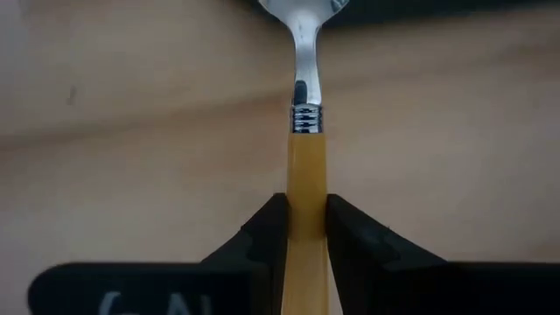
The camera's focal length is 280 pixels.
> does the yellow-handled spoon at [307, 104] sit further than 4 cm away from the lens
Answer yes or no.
Yes.
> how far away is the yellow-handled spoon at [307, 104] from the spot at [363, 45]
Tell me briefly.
Around 9.4 cm.
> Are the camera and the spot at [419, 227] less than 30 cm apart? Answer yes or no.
Yes.
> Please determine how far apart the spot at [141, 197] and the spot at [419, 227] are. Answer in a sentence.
It comes to 17.1 cm.
